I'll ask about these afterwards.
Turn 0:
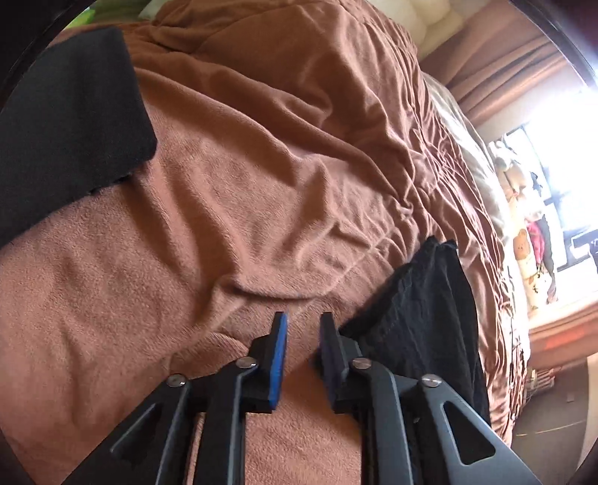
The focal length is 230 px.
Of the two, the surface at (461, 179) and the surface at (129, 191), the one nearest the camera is the surface at (129, 191).
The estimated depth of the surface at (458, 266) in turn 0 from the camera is 25 centimetres.
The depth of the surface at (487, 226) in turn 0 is 51 centimetres.
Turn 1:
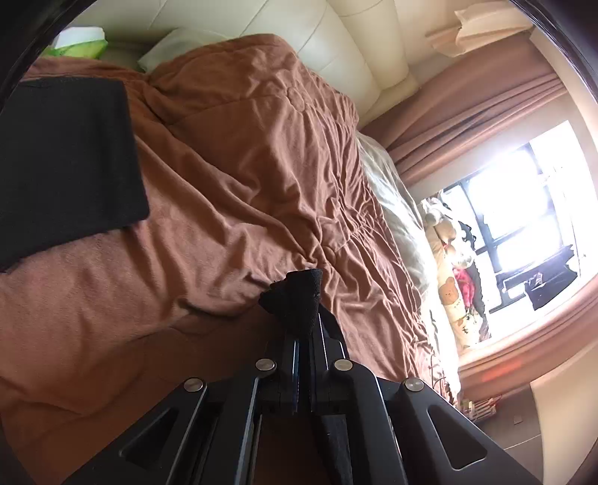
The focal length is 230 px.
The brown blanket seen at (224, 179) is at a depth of 28 centimetres.
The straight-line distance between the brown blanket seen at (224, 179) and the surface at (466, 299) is 177 centimetres.
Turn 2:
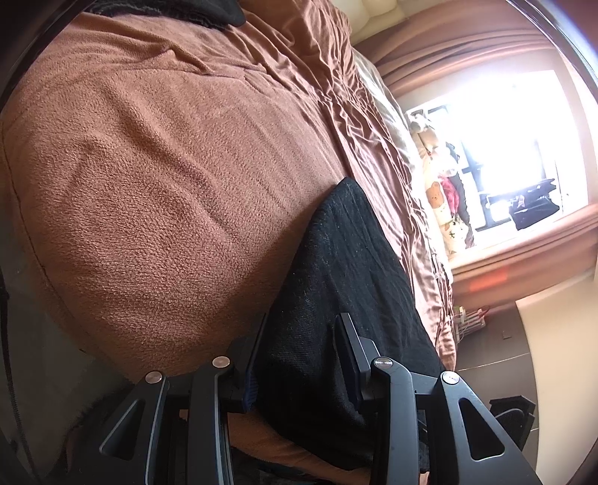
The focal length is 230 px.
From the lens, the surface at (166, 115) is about 12 centimetres away.
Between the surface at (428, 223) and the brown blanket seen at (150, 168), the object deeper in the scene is the surface at (428, 223).
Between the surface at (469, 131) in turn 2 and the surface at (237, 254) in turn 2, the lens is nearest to the surface at (237, 254) in turn 2.
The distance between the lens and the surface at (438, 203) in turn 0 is 31 centimetres.
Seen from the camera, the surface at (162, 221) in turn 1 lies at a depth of 22 centimetres.
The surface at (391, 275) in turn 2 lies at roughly 31 centimetres from the camera.
